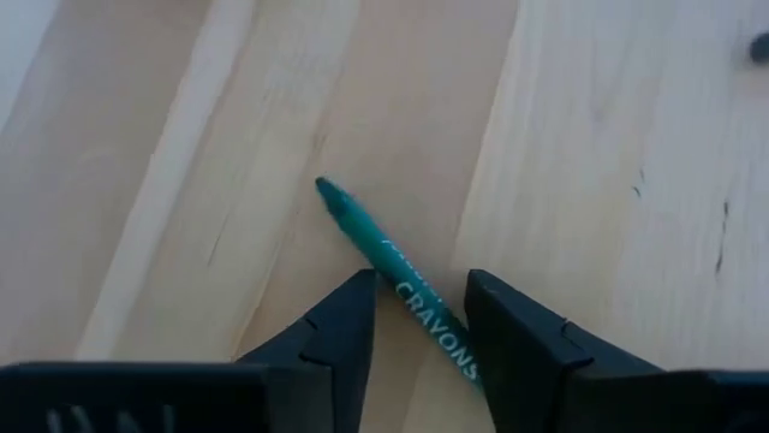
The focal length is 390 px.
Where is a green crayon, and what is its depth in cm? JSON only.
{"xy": [397, 276], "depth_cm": 9.5}
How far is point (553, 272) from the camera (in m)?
0.10
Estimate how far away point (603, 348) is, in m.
0.06
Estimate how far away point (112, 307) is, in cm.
9.8
